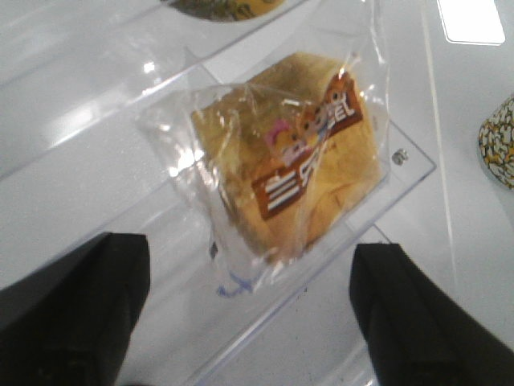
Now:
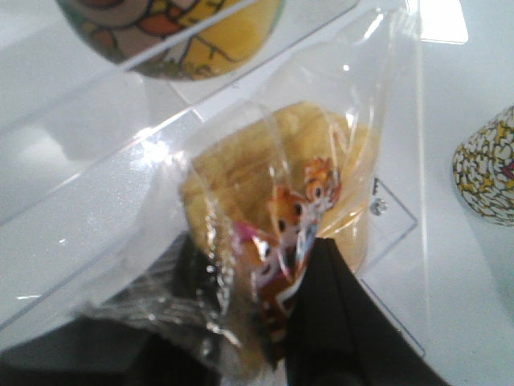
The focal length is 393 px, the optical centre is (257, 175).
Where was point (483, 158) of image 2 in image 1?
[506, 128]
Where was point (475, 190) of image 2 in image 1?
[500, 161]
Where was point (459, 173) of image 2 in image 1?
[485, 146]
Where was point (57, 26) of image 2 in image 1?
[107, 26]
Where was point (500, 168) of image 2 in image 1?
out of view
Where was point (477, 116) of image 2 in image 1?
[503, 94]
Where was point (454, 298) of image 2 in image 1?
[483, 265]
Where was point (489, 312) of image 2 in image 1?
out of view
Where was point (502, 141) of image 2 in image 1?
out of view
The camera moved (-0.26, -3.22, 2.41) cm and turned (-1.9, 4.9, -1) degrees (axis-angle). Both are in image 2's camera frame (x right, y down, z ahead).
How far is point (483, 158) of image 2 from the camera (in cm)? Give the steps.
Same point in image 1: (506, 128)
Lens distortion: small
Corrected for the turn = (506, 128) rotated by (1.9, -4.9, 1) degrees = (463, 121)
Disparity in y = 121 − 158 = -37 px
Pixels from centre = 121 − 175 = -54 px
Depth = (focal length × move down − pixels from centre × move ahead) ÷ disparity = (393 × (-3.22) − (-54) × 2.41) ÷ (-37) = (-1265.46 − (-130.14)) ÷ (-37) = -1135.32 ÷ (-37) = 30.7 cm
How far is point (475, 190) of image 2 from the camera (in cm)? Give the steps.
Same point in image 1: (500, 161)
Lens distortion: small
Corrected for the turn = (500, 161) rotated by (1.9, -4.9, 1) degrees = (456, 153)
Disparity in y = 153 − 190 = -37 px
Pixels from centre = 153 − 175 = -22 px
Depth = (focal length × move down − pixels from centre × move ahead) ÷ disparity = (393 × (-3.22) − (-22) × 2.41) ÷ (-37) = (-1265.46 − (-53.02)) ÷ (-37) = -1212.44 ÷ (-37) = 32.8 cm
